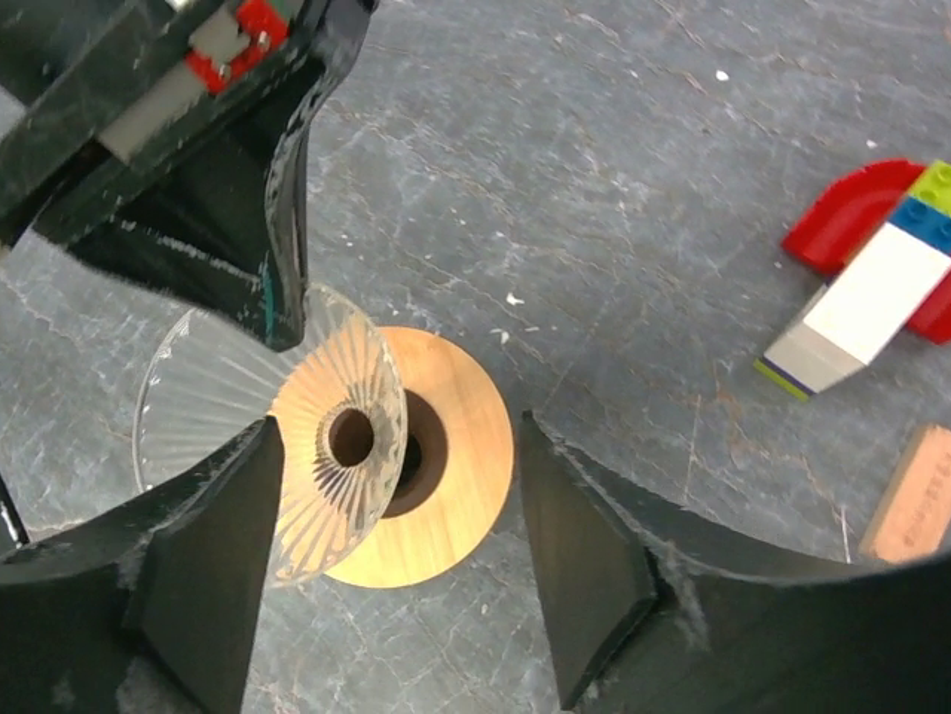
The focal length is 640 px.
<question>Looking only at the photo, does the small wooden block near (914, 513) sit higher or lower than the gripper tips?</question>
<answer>lower</answer>
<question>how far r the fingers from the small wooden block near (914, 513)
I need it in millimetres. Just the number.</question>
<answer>309</answer>
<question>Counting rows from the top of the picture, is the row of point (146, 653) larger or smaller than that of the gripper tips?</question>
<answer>larger</answer>
